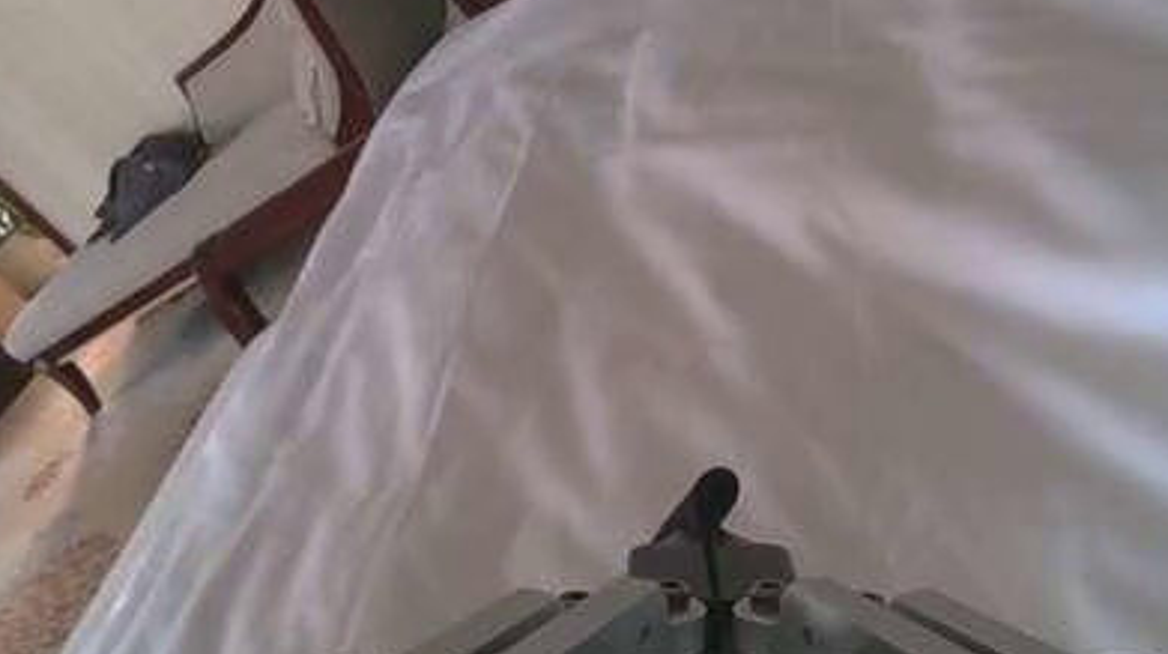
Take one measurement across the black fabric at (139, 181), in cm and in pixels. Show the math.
Physical size ≈ 42.7 cm
Edge pixels: (98, 217), (193, 136)
Apparent size = √((193 - 98)² + (217 - 136)²) = 125 px
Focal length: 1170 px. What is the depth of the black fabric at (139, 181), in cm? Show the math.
Depth = focal length × physical size / apparent size = 1170 × 42.7 / 125 = 399.7 cm
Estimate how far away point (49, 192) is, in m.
4.265
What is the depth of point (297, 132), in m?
3.356
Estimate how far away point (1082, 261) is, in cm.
50.2
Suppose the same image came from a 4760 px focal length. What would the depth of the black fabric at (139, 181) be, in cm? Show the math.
Depth = focal length × physical size / apparent size = 4760 × 42.7 / 125 = 1626.0 cm
